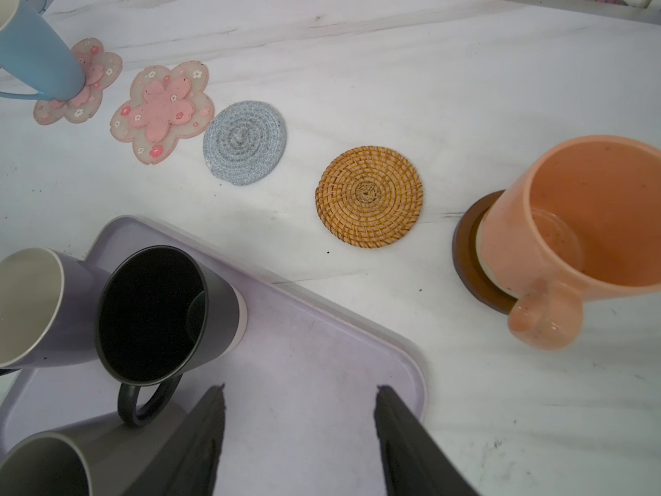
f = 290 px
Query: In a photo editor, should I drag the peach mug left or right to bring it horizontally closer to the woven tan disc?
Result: Left.
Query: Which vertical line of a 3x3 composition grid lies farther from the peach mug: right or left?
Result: Left.
